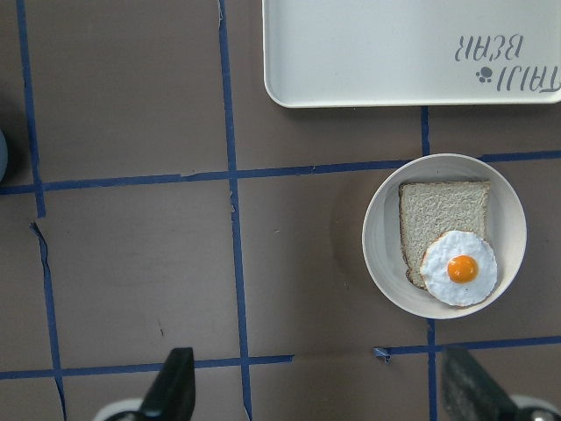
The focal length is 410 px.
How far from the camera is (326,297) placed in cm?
51.8

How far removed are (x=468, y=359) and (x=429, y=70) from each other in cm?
44.5

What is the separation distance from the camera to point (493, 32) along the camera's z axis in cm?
49.6

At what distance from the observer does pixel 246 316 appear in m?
0.52

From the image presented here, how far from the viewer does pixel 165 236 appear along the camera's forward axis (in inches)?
20.11

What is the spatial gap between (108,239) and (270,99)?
10.54 inches

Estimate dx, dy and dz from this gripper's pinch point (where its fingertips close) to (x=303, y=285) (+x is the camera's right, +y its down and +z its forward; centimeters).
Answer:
(1.4, 3.6, 35.7)

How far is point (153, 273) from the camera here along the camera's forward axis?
1.686 ft

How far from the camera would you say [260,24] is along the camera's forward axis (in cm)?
49.4

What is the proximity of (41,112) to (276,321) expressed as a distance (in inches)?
15.35

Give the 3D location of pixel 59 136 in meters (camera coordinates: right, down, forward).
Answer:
(-0.275, -0.093, 0.500)

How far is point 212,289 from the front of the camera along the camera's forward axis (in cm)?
51.6

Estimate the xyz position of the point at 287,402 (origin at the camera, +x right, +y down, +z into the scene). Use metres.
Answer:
(0.005, 0.247, 0.528)

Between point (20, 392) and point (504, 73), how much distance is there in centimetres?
73.5

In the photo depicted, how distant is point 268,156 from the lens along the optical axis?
50.5cm

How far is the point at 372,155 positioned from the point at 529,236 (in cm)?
22.6

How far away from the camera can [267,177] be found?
1.662ft

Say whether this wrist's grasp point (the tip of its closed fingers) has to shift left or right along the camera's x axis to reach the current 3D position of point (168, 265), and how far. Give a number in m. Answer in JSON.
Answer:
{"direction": "left", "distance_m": 0.157}

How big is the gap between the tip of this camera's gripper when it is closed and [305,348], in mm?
382

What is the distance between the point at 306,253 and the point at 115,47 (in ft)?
1.13

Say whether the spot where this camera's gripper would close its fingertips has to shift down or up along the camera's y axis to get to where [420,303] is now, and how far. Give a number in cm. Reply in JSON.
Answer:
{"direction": "down", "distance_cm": 5.6}

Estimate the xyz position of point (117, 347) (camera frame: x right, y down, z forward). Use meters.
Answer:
(-0.213, 0.174, 0.521)
